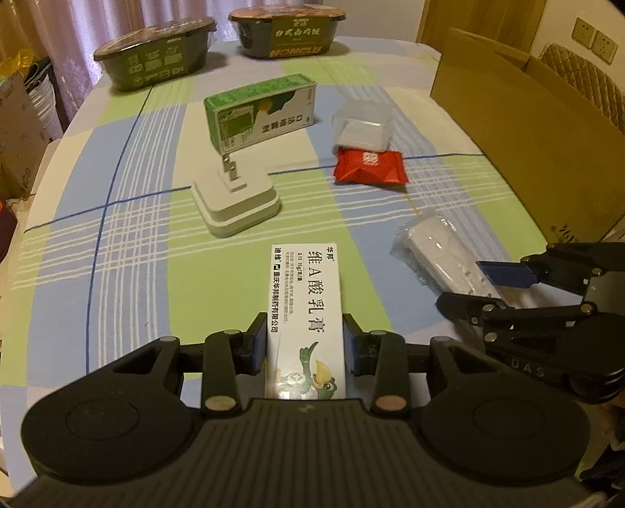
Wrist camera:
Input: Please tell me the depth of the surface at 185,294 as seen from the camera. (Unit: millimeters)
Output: approximately 192 millimeters
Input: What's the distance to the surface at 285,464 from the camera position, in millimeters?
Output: approximately 43 millimeters
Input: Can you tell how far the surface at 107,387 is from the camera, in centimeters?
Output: approximately 5.5 centimeters
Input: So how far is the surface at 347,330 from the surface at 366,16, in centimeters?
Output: approximately 106.6 centimeters
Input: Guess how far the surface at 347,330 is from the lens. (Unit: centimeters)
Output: approximately 12.5 centimeters
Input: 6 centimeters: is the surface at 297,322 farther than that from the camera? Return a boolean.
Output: true
